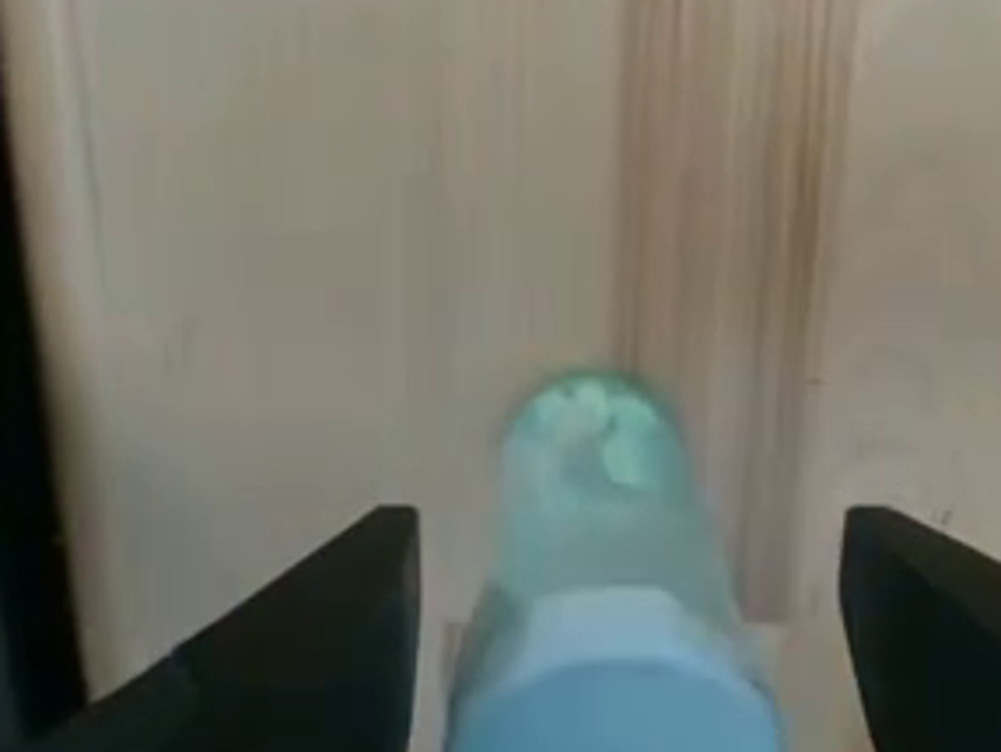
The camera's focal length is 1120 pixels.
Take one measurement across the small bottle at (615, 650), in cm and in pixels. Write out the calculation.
True span ~ 2.2 cm
Endpoints: (463, 650), (750, 650)
Span in the image = 750 - 463 = 287 px
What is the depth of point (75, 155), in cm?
13.6
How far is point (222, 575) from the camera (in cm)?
15.6
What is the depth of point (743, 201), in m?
0.133
